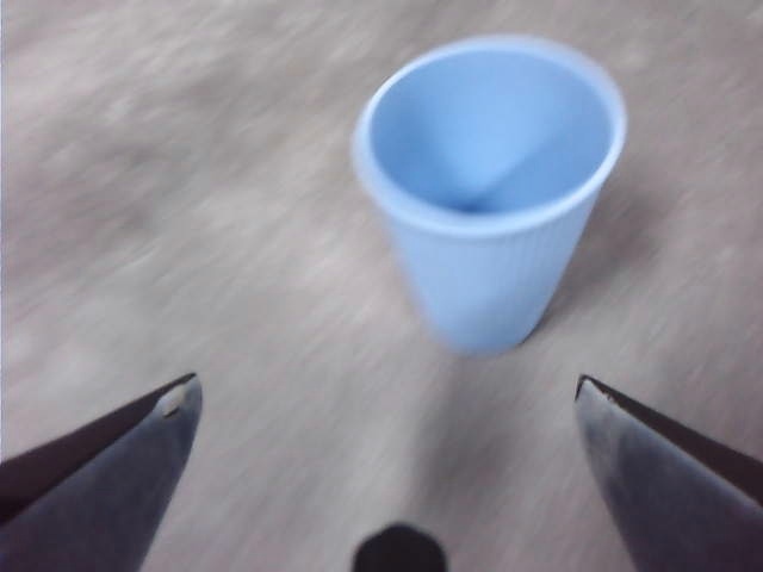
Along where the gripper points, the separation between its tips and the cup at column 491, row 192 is 10.7 centimeters.
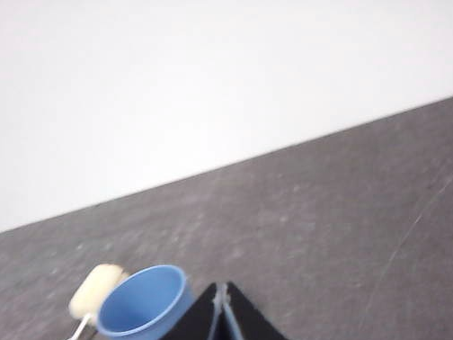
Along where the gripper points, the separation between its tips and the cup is 20.6 centimeters.
